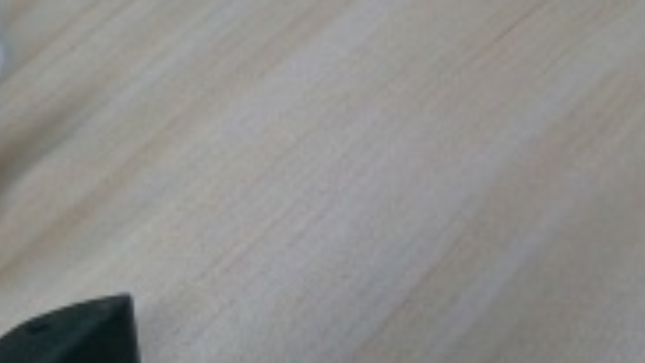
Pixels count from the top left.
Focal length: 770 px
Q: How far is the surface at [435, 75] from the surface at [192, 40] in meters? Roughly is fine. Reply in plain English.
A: My estimate is 0.04 metres.
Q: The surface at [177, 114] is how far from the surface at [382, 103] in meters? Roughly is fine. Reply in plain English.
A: Best guess: 0.03 metres.
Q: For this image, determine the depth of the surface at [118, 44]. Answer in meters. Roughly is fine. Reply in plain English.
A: Estimated at 0.14 metres.
